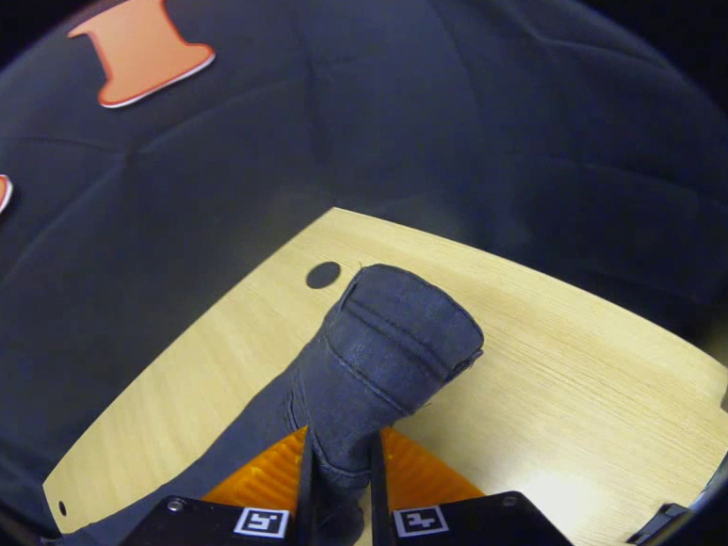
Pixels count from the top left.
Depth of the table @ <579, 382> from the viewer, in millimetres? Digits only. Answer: 208
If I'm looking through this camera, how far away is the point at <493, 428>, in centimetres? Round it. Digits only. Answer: 21
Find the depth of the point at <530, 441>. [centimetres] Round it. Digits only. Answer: 19
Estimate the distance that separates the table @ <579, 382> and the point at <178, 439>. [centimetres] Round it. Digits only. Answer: 46
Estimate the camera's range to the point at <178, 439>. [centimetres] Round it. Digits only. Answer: 28
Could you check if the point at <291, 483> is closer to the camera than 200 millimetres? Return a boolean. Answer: True
